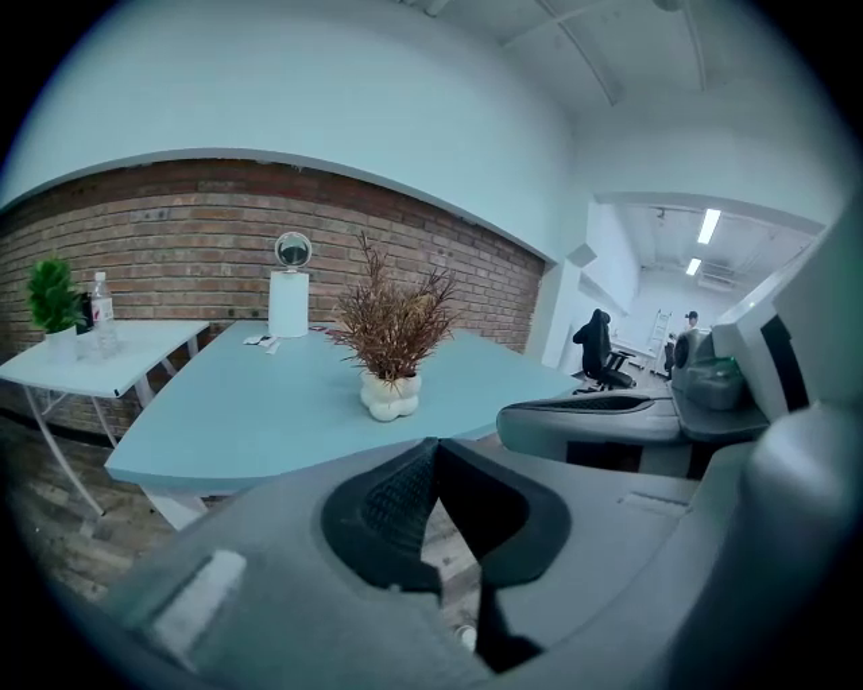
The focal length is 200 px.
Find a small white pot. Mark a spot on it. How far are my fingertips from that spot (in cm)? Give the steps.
Where the fingertips would meet: pixel (447, 435), depth: about 11.0 cm
Small white pot: pixel (387, 400), depth: about 30.9 cm
Forward = object depth - fingertip depth = 30.9 - 11.0 = 19.9 cm
Right of the fingertips: about -8.0 cm
Down from the fingertips: about 3.9 cm
Straight-line distance = sqrt(forward^2 + right^2 + down^2) = sqrt(19.9^2 + (-8.0)^2 + 3.9^2) = 21.8 cm
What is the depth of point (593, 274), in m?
1.97
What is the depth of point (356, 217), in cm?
78.5
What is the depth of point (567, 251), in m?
1.42
